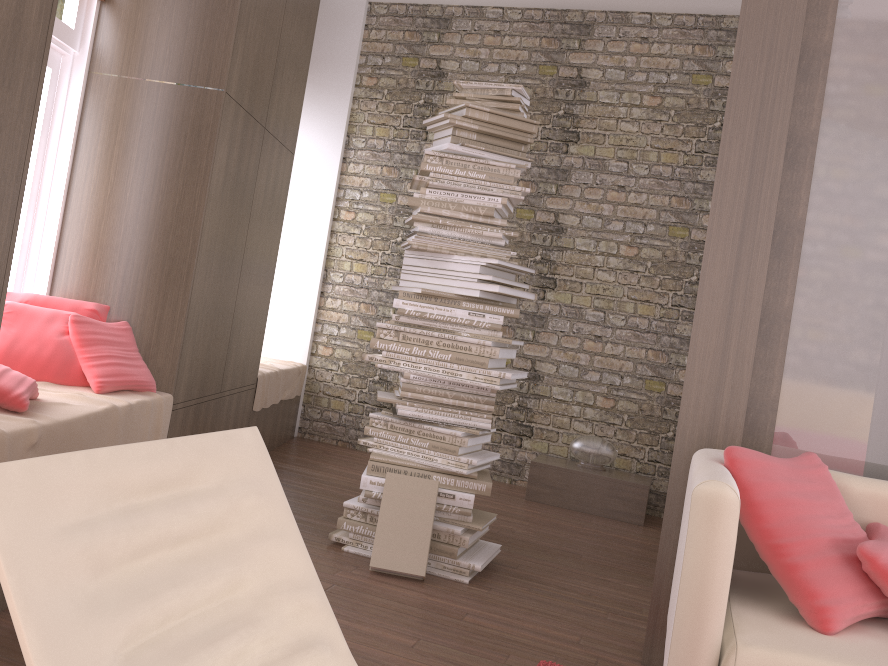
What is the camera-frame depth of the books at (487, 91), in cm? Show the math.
Opposite edges: (453, 86), (529, 95)
True size across the line of sight: about 34.0 cm
Size in the image = sqrt((529 - 453)^2 + (95 - 86)^2) = 77 px
Focal length: about 890 px
Depth = focal length * true size / size in the image = 890 * 34.0 / 77 = 393.0 cm
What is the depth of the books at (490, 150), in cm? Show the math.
Opposite edges: (457, 143), (530, 158)
True size across the line of sight: about 33.5 cm
Size in the image = sqrt((530 - 457)^2 + (158 - 143)^2) = 75 px
Depth = focal length * true size / size in the image = 890 * 33.5 / 75 = 397.5 cm
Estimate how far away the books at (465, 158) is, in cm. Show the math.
Opposite edges: (424, 154), (522, 166)
True size across the line of sight: about 44.0 cm
Size in the image = sqrt((522 - 424)^2 + (166 - 154)^2) = 99 px
Depth = focal length * true size / size in the image = 890 * 44.0 / 99 = 395.6 cm
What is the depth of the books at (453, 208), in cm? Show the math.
Opposite edges: (408, 203), (509, 216)
True size across the line of sight: about 45.4 cm
Size in the image = sqrt((509 - 408)^2 + (216 - 203)^2) = 102 px
Depth = focal length * true size / size in the image = 890 * 45.4 / 102 = 396.1 cm
